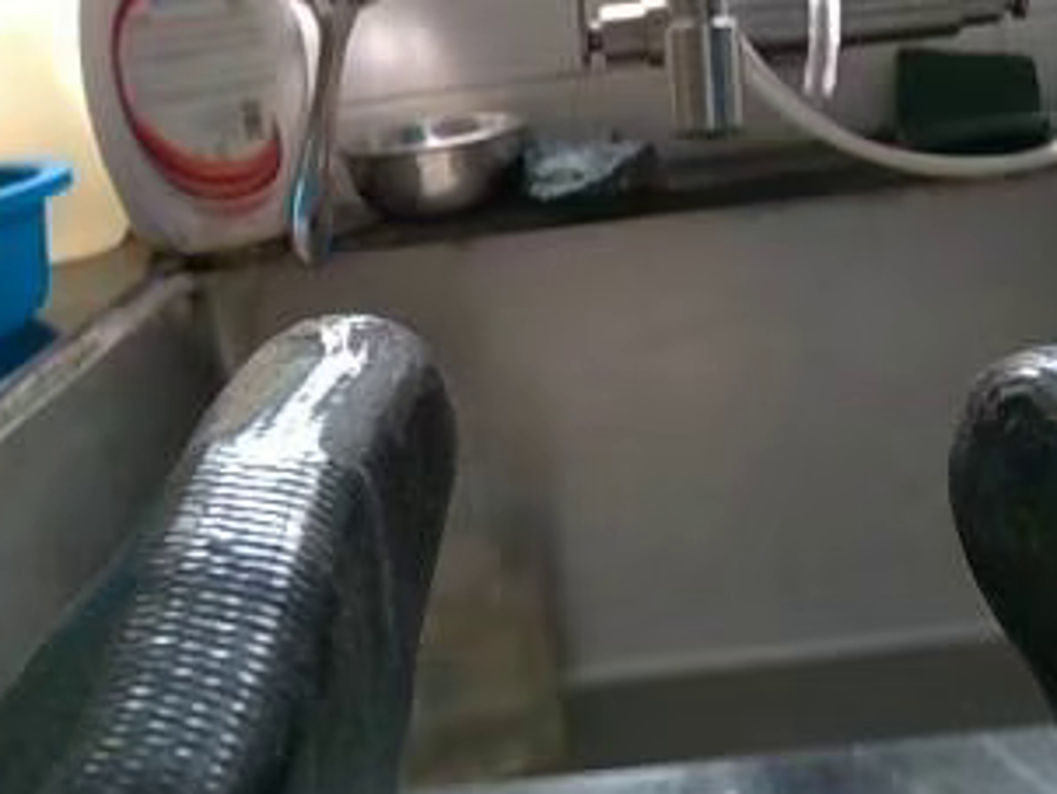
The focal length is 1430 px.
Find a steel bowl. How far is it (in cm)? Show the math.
Position in the image: (421, 169)
Opposite edges: (359, 187), (522, 146)
Size in the image = sqrt((522 - 359)^2 + (187 - 146)^2) = 168 px
Real size ≈ 7.0 cm
Distance from the camera = focal length * real size / size in the image = 1430 * 7.0 / 168 = 59.6 cm
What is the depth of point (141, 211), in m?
0.588
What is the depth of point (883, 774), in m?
0.198
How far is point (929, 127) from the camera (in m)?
0.596
